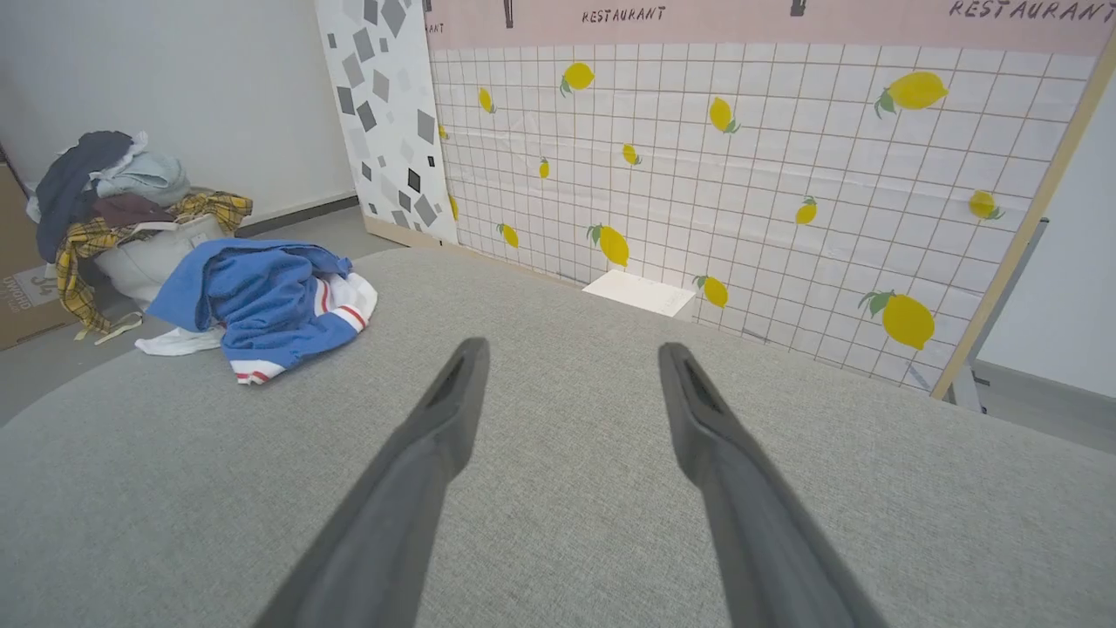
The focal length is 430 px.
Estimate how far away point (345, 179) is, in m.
1.95
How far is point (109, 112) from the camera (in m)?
1.27
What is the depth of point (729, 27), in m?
0.71
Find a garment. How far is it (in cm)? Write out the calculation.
Position in the image: (262, 305)
Edges: (225, 357), (311, 244)
Size in pixels = sqrt((311 - 225)^2 + (357 - 244)^2) = 142 px
Real size ≈ 13.4 cm
Distance = focal length * real size / size in pixels = 430 * 13.4 / 142 = 40.6 cm
